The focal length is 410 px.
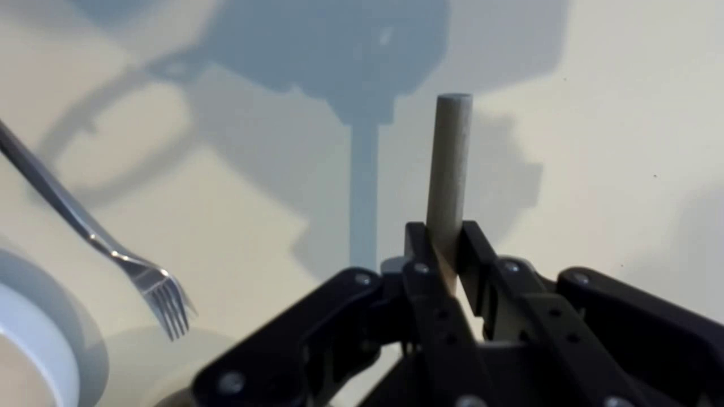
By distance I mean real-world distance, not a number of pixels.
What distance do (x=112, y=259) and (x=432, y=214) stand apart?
0.786 feet

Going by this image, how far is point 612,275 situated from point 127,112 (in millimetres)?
333

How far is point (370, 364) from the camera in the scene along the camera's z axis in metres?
0.122

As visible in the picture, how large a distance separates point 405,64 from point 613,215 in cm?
16.7

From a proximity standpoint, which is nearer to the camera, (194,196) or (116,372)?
(194,196)

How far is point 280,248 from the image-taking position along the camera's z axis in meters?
0.283

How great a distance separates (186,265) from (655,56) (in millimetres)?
319

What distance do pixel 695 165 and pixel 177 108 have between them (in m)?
0.319

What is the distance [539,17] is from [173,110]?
217 mm

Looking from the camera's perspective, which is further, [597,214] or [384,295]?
[597,214]

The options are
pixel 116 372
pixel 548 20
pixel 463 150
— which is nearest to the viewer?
pixel 463 150

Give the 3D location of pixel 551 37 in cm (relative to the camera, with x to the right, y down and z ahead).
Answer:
(10.3, -9.3, 23.1)

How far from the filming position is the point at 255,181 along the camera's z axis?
26.5 cm

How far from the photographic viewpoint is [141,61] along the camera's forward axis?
0.240 metres

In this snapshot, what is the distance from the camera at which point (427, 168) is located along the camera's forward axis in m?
0.260

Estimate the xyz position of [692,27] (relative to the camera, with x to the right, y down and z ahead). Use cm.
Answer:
(17.9, -9.7, 22.7)

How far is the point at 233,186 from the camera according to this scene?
26.7 centimetres

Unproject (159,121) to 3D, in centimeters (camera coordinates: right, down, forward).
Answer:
(-12.5, -5.0, 25.2)

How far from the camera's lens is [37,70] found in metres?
0.243

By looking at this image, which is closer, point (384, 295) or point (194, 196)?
point (384, 295)

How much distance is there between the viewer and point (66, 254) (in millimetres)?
287

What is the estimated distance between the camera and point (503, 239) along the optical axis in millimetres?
278

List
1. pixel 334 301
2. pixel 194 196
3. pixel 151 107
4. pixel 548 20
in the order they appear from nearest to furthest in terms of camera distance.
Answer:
pixel 334 301 < pixel 548 20 < pixel 151 107 < pixel 194 196
